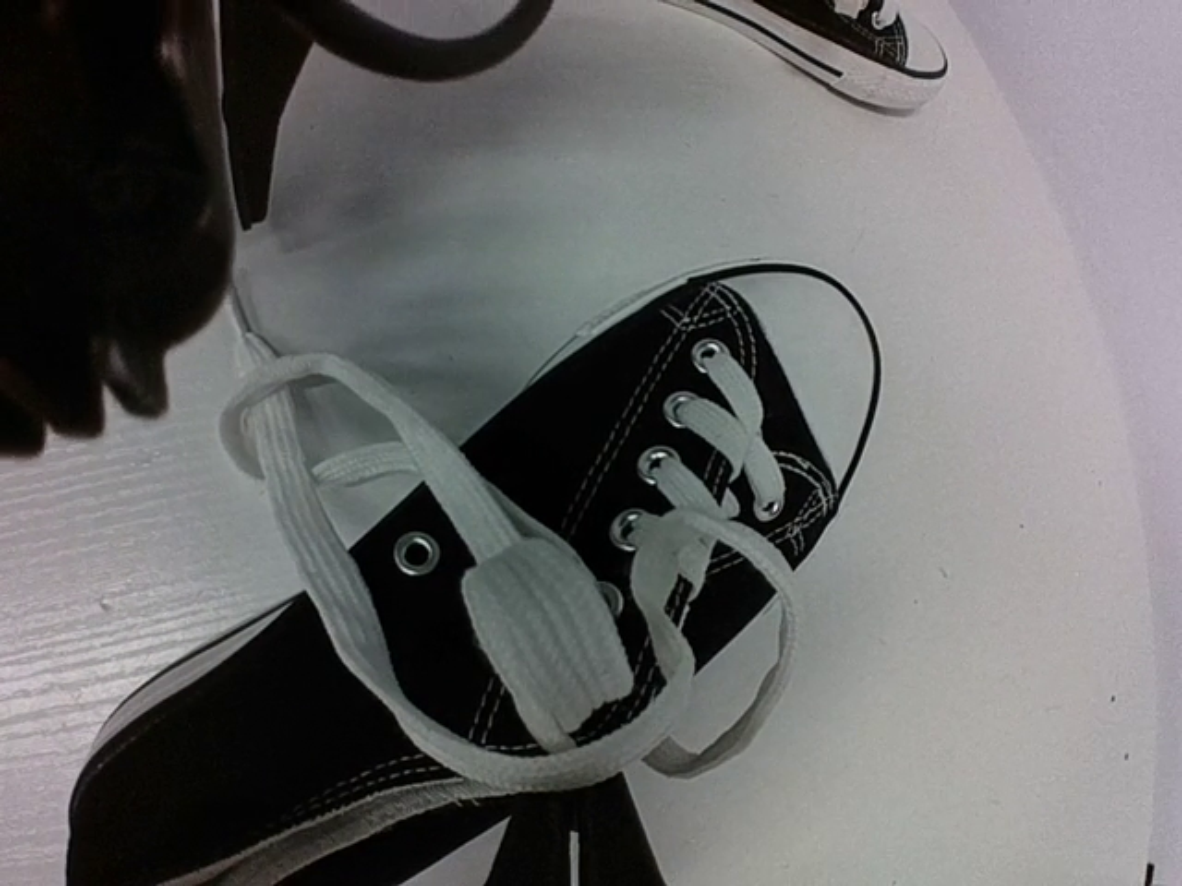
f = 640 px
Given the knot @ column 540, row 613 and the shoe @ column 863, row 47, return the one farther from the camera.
shoe
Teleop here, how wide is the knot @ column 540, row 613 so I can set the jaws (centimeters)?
2.1
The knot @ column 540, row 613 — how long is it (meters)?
0.030
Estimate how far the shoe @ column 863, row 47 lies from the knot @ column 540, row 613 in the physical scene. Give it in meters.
0.295
